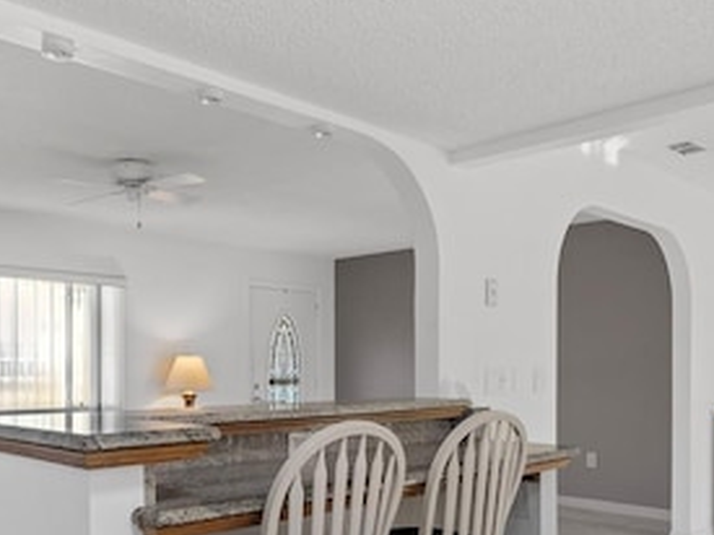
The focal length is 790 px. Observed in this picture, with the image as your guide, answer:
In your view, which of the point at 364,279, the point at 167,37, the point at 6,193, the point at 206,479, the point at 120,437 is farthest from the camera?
the point at 364,279

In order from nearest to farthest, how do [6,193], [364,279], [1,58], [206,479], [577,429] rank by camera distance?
[206,479] < [1,58] < [6,193] < [577,429] < [364,279]

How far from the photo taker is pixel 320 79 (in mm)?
2906

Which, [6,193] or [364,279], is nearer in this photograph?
[6,193]

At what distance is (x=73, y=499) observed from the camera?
1.56 m

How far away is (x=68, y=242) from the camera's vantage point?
20.9ft

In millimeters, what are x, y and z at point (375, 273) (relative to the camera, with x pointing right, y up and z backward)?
(178, -100, -8361)

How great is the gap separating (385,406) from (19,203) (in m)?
4.10

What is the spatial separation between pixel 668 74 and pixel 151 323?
197 inches

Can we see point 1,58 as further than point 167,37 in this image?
Yes

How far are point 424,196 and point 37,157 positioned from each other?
90.8 inches

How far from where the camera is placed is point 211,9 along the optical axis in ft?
7.77

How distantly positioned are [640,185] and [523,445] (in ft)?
9.31

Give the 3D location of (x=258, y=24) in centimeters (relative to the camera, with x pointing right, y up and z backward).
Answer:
(-30, 71, -247)

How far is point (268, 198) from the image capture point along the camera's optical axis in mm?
5685

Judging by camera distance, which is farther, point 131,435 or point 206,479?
point 206,479

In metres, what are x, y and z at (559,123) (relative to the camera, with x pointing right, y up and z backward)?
(0.84, 0.58, -3.45)

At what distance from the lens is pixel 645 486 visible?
6164mm

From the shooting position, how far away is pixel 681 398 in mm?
5211

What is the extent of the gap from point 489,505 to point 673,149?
2757 mm

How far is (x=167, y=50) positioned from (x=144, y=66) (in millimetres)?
90

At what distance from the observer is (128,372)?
6.66 m

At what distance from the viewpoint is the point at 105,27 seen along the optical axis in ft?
8.11
